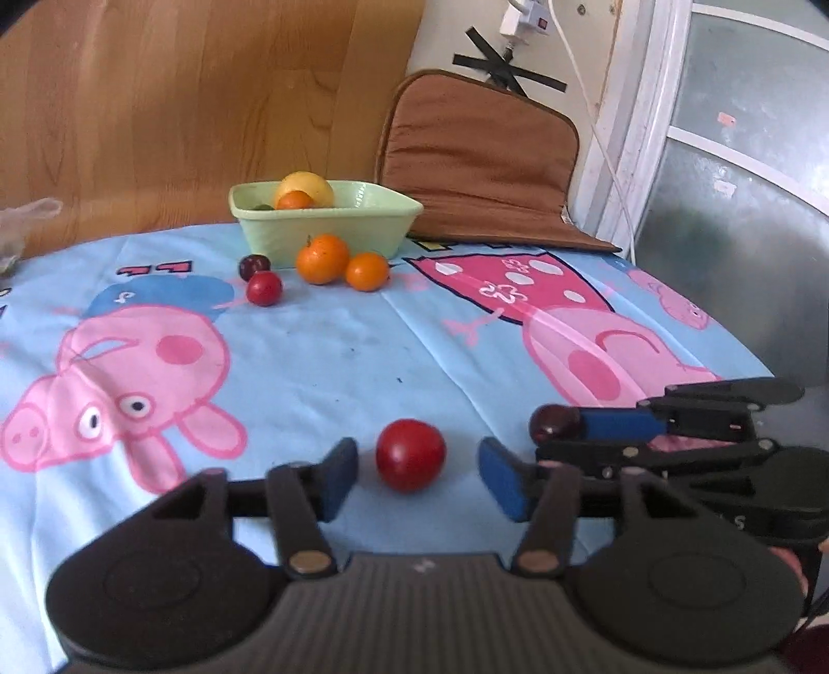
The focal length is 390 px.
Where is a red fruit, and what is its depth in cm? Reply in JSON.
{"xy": [410, 457], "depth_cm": 14.5}
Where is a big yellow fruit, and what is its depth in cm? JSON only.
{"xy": [315, 185], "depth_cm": 35.4}
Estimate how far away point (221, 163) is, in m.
0.40
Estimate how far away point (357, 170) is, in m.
0.50
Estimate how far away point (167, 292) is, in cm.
24.9
